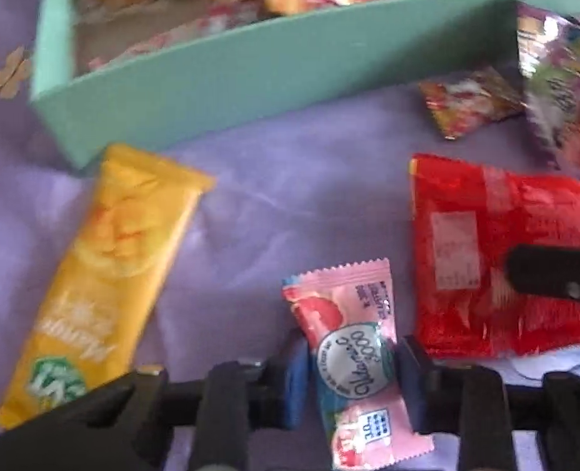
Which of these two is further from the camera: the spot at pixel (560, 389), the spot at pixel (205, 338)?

The spot at pixel (205, 338)

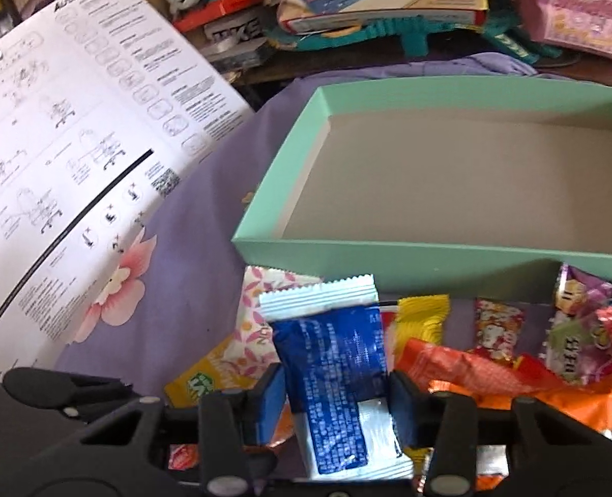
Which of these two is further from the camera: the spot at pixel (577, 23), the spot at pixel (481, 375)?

The spot at pixel (577, 23)

